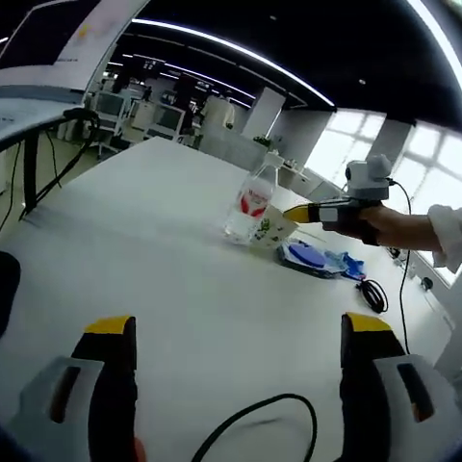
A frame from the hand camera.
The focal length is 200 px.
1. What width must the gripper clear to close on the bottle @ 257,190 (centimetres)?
~5.2 centimetres
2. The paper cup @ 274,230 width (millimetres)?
~58 millimetres
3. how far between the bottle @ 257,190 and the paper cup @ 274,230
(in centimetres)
~8.3 centimetres
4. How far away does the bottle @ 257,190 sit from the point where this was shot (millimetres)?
~328 millimetres
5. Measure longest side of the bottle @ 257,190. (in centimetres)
~17.3 centimetres
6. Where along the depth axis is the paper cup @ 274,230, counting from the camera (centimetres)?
~36.5 centimetres
